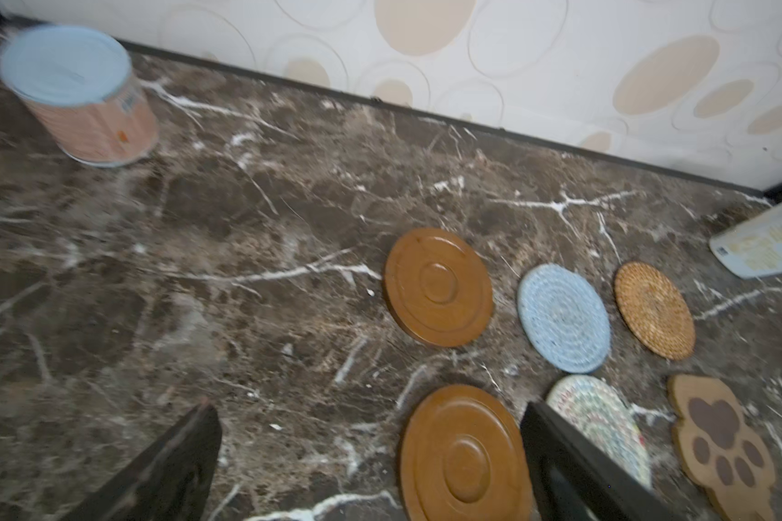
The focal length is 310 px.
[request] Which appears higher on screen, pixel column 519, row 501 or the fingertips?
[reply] the fingertips
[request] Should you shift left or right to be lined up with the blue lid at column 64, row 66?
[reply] left
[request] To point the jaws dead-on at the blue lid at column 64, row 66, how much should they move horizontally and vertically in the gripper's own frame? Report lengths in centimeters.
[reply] left by 22.0 cm, up by 9.8 cm
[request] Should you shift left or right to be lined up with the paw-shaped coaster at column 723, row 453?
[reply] right
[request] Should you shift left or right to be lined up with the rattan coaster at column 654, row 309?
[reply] right
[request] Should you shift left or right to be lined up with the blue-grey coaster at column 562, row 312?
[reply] right
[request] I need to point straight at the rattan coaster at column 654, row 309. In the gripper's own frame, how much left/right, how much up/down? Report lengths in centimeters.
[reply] right by 32.8 cm, down by 13.2 cm
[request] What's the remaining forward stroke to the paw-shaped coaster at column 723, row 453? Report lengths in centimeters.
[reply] 12.0 cm
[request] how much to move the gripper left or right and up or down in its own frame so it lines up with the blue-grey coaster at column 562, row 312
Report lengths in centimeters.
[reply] right by 19.8 cm, down by 11.2 cm
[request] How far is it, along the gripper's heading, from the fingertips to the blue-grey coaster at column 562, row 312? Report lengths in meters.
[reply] 0.192 m
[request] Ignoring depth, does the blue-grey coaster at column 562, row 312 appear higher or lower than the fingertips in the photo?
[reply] higher
